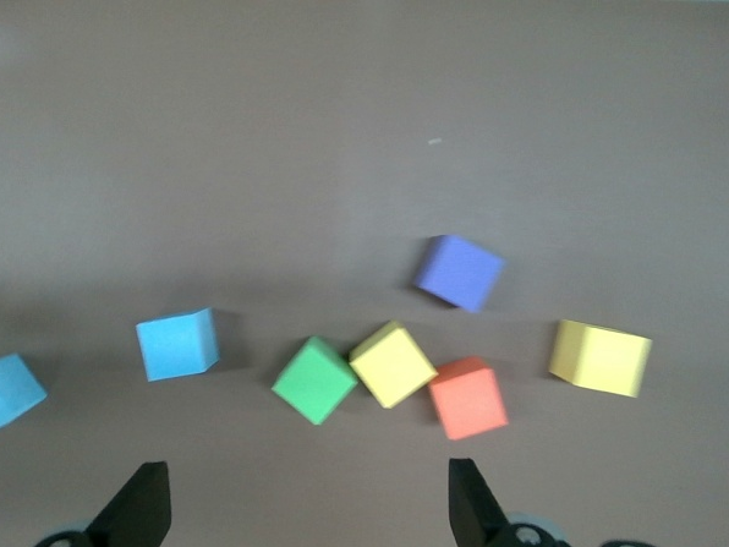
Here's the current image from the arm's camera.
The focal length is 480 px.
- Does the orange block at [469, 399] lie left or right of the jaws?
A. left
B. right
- B. right
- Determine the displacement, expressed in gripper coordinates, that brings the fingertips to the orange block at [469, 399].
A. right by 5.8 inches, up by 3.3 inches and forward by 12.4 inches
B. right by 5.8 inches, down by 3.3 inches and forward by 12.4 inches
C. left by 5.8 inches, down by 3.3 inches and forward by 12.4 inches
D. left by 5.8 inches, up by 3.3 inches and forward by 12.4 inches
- B. right by 5.8 inches, down by 3.3 inches and forward by 12.4 inches
